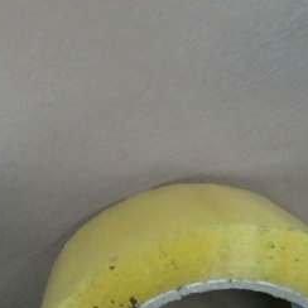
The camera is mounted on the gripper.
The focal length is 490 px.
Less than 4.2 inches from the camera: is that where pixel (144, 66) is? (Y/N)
N.
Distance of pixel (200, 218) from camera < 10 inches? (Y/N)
Y.
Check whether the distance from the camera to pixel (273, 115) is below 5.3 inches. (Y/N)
N.
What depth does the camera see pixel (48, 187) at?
7.1 inches.
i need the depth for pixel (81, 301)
4.7 inches.
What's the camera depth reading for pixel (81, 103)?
7.0 inches.
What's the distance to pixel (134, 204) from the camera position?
6.4 inches.
